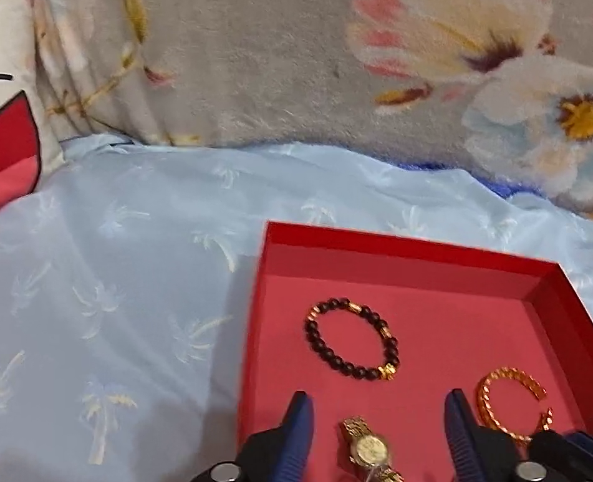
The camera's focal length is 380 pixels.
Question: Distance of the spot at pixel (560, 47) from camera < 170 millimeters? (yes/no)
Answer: No.

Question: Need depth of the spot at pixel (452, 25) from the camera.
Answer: 292 millimeters from the camera.

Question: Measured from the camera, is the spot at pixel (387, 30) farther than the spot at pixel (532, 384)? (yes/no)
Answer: Yes.

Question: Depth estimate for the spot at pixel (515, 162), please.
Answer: About 380 millimeters from the camera.

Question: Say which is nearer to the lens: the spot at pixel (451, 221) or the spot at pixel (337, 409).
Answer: the spot at pixel (337, 409)

